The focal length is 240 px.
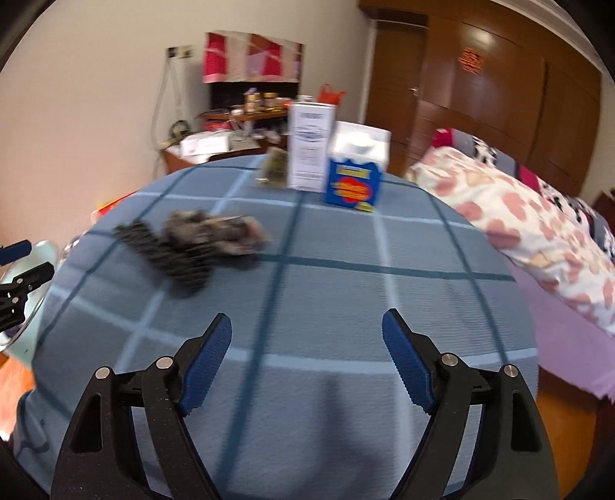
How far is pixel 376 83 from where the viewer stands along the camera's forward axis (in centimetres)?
300.0

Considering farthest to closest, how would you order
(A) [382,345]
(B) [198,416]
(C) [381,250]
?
(C) [381,250], (A) [382,345], (B) [198,416]

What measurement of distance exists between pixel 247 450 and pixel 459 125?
340.7 centimetres

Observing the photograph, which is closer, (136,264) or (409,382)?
(409,382)

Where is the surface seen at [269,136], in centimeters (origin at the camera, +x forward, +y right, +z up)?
(133.4, -21.6, 71.7)

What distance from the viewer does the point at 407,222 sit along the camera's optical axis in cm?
30.0

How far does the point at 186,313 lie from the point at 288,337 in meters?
0.088

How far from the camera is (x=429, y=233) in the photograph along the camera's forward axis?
11.18 inches

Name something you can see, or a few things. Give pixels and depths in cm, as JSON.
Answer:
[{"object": "small dark packet", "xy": [274, 167], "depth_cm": 37.8}, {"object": "tall white carton", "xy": [309, 146], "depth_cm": 30.5}, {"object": "blue box", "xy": [353, 184], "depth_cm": 30.3}, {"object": "blue checked cloth", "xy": [423, 246], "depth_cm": 26.3}]

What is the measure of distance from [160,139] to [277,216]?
54.88 inches

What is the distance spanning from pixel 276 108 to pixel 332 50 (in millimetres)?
1725

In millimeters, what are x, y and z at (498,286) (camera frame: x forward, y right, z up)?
(208, 228, -40)

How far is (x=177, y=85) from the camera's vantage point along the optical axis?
104.3 centimetres

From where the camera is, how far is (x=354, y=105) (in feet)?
10.322

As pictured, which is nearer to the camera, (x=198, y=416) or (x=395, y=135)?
(x=198, y=416)

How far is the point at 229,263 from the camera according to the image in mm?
226

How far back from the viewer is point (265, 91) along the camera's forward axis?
1458 mm

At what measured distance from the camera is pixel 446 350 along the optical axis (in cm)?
15.8
